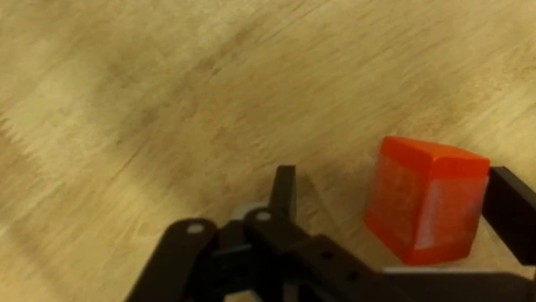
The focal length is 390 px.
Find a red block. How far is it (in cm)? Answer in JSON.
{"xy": [430, 203], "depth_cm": 13.5}
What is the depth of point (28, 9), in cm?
15.6
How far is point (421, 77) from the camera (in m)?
0.161
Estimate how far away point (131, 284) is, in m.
0.175
